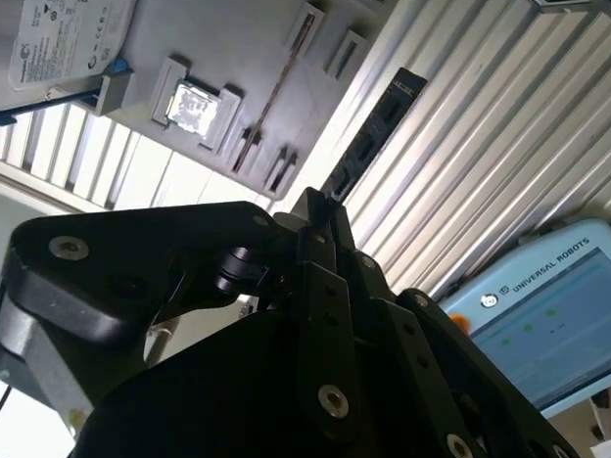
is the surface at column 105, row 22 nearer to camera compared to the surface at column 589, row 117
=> Yes.
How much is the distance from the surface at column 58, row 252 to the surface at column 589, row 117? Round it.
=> 16 inches.
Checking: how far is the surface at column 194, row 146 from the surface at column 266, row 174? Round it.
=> 3 inches.
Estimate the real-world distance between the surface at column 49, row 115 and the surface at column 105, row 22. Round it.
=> 5 inches.
